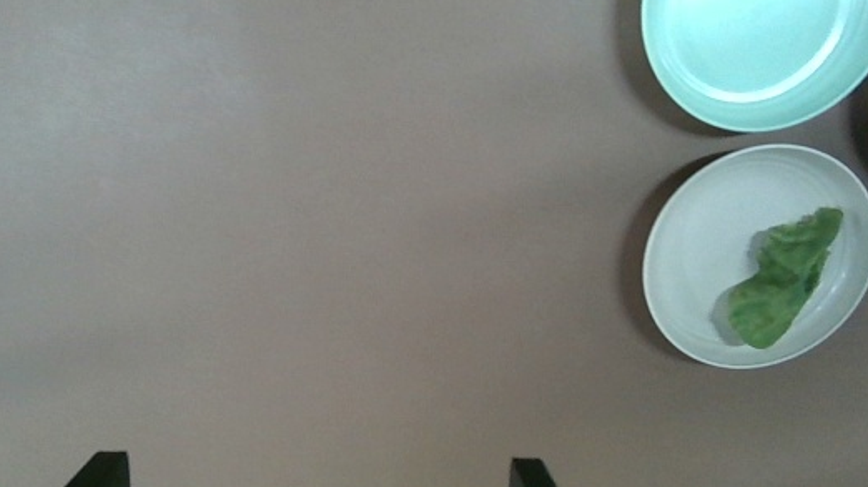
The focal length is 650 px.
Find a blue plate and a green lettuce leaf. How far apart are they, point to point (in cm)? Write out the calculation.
Blue plate: pixel (764, 7), depth: about 50.4 cm
Green lettuce leaf: pixel (767, 301), depth: about 54.2 cm
Difference across the image: about 23.7 cm
Depth difference = 54.2 - 50.4 = 3.8 cm
Straight-line distance = sqrt(difference across the image^2 + depth difference^2) = sqrt(23.7^2 + 3.8^2) = 24.0 cm
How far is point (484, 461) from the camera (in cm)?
61.9
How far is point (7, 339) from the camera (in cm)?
58.3
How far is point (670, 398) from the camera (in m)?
0.603
